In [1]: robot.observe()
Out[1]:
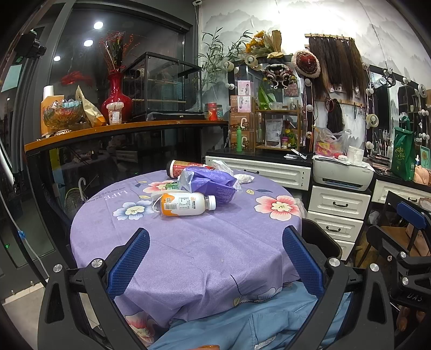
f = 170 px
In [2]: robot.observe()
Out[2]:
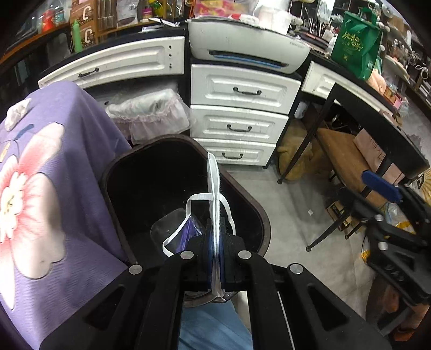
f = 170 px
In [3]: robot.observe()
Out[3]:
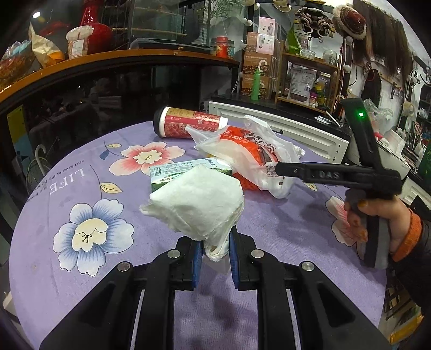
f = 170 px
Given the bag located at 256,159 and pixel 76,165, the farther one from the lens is pixel 76,165.
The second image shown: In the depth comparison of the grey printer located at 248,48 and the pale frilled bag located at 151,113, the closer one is the grey printer.
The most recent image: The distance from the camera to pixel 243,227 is 0.208 m.
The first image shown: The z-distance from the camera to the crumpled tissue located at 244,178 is 0.659 m.
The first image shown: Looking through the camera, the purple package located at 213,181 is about 0.426 m away.
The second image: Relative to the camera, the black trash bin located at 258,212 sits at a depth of 0.249 m.
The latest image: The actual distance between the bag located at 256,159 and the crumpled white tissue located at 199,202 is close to 0.168 m.
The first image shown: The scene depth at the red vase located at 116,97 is 0.867 m.
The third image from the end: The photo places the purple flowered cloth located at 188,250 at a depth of 0.297 m.
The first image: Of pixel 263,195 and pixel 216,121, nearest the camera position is pixel 263,195.
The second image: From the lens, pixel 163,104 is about 0.558 m away.
